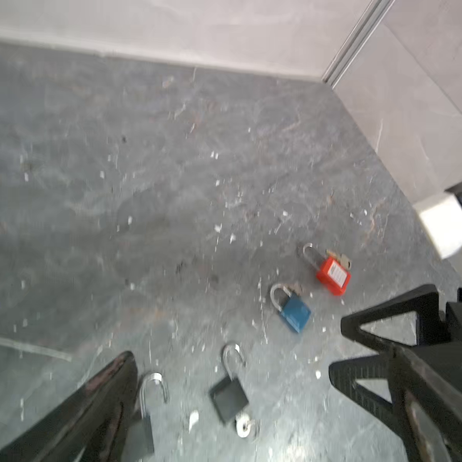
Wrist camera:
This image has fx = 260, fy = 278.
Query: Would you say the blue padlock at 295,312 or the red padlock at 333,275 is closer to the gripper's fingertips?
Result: The blue padlock.
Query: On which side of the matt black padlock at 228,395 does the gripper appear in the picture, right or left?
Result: Right.
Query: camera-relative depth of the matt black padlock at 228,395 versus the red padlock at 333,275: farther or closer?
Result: Closer.
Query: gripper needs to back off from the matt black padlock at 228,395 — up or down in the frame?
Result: Up.
